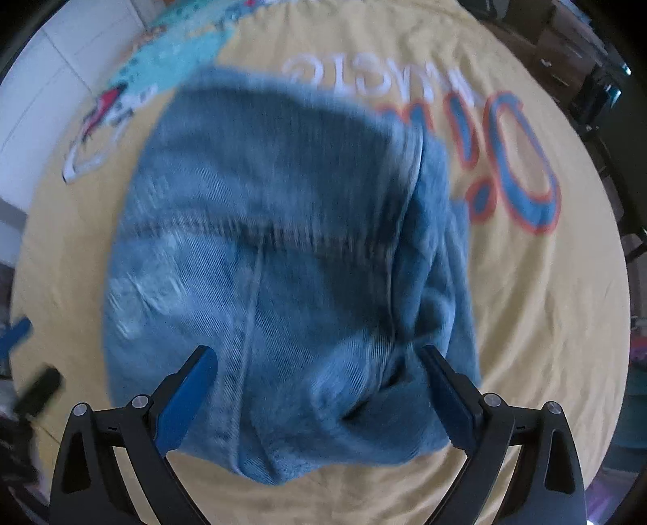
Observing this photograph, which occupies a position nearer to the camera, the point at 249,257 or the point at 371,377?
the point at 371,377

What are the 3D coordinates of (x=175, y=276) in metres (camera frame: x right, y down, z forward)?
(-0.087, 0.000, 0.133)

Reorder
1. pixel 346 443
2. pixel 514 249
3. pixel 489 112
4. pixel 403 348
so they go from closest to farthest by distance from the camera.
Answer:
pixel 346 443 < pixel 403 348 < pixel 514 249 < pixel 489 112

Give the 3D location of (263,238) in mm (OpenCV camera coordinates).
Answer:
(-32, -21, 139)

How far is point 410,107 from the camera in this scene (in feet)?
0.731

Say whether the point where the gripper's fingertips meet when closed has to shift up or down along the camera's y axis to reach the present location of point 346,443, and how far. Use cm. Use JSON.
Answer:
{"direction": "down", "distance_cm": 4.3}

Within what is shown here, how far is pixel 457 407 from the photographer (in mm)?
66

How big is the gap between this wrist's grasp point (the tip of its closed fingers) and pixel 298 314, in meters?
0.020

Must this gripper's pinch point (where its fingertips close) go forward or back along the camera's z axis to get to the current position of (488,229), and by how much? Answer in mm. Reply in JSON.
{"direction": "forward", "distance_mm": 51}

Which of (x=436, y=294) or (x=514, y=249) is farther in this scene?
(x=514, y=249)

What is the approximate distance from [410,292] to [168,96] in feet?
1.452

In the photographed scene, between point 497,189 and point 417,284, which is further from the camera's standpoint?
point 497,189

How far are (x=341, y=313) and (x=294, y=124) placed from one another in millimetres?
111

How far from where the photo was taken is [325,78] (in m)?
0.243

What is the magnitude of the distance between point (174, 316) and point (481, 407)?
156 millimetres

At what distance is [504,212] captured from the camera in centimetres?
18.2

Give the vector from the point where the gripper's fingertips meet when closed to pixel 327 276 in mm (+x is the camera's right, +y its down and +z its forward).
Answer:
(3, -36, 6)

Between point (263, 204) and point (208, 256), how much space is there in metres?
0.045

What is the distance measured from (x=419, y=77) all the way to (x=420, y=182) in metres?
0.279

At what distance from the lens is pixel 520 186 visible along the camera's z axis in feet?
0.615

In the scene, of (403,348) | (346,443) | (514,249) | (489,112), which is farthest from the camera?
(489,112)

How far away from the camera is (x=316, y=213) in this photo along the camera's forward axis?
0.132 meters

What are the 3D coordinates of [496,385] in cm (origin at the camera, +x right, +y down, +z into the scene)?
(14.5, 8.9, 15.1)

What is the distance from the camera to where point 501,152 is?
199 millimetres

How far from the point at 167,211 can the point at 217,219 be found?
3.8 cm

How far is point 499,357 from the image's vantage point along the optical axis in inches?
6.13

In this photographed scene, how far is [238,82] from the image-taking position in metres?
0.127
